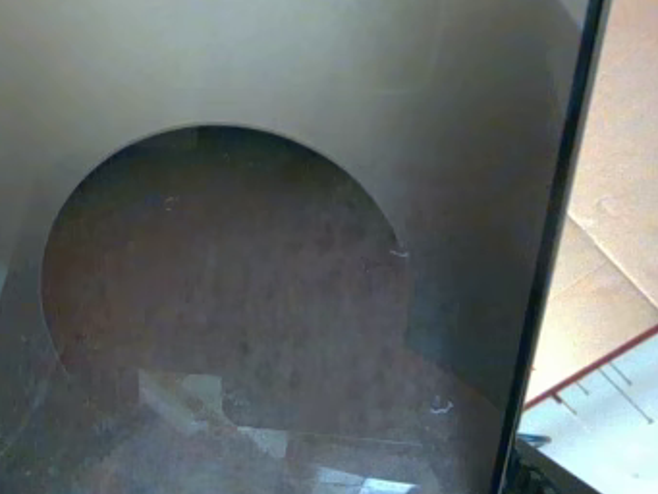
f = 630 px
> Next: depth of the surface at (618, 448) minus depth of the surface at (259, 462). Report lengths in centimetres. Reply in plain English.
The surface at (618, 448) sits deeper in the scene than the surface at (259, 462), by 334.5cm.
